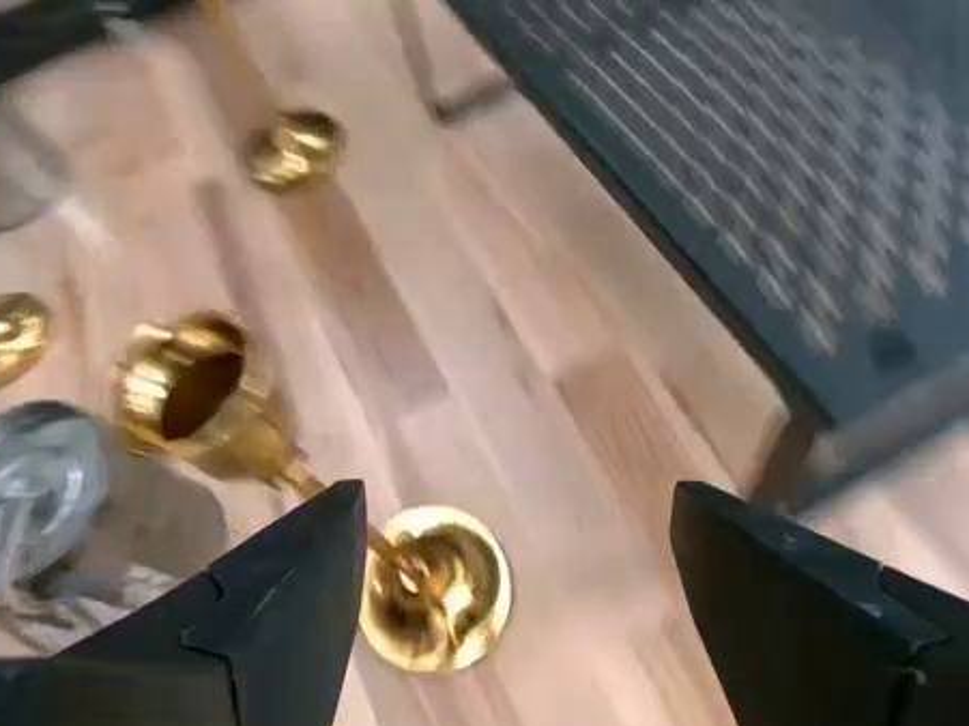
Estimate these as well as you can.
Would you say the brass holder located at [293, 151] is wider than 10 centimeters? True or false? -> false
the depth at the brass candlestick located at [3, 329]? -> 16.1 inches
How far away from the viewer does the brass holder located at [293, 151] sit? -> 17.2 inches
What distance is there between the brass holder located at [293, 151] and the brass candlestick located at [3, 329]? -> 8.0 inches
